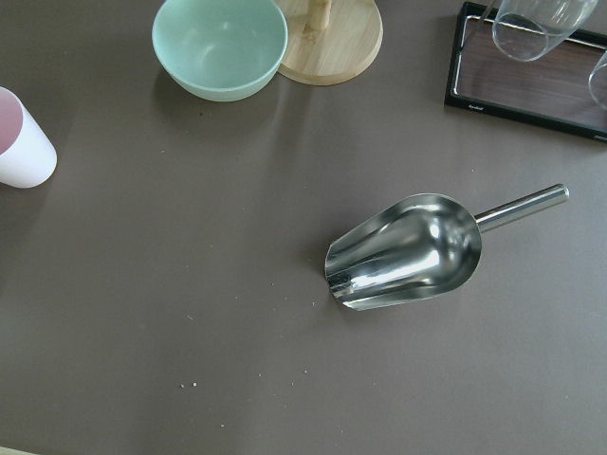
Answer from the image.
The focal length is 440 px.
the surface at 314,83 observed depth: 49 centimetres
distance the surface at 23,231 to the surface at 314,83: 34 centimetres
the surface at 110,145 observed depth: 46 centimetres
